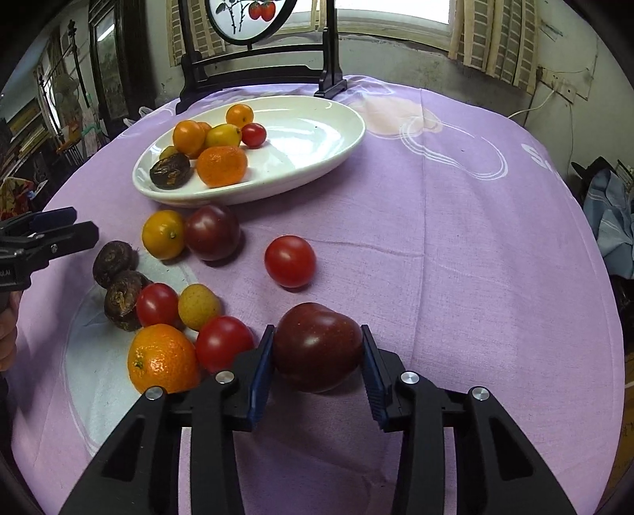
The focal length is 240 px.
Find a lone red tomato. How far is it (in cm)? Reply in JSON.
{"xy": [289, 260], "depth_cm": 13.5}
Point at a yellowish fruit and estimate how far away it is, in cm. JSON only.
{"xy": [198, 307], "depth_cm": 12.2}
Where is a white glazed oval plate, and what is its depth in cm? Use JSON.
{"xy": [317, 130], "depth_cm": 26.5}
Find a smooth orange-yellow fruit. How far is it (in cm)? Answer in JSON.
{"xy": [163, 235], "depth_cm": 14.1}
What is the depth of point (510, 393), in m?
0.097
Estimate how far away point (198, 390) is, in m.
0.066
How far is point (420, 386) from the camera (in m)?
0.071
